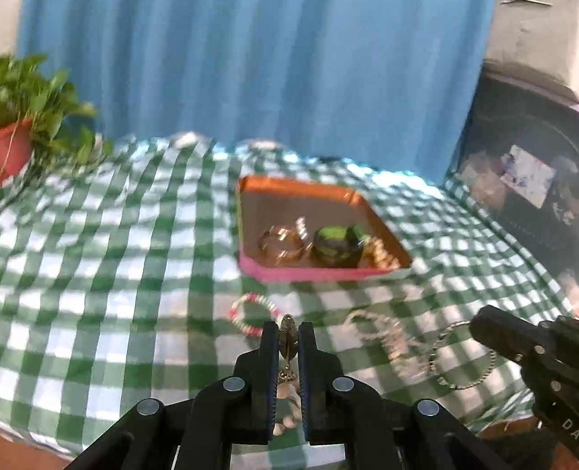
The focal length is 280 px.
1. Let me know the depth of the spot at pixel x=53, y=216.
Approximately 12.7 inches
2. Depth estimate for the spot at pixel x=249, y=195, please.
Approximately 19.6 inches
3. Which of the spot at pixel x=329, y=305 and the spot at pixel x=424, y=69 is at the front, depth-wise?
The spot at pixel x=329, y=305
4. What's the spatial distance between the spot at pixel x=53, y=216 and the spot at pixel x=329, y=305?
Approximately 17.1 inches
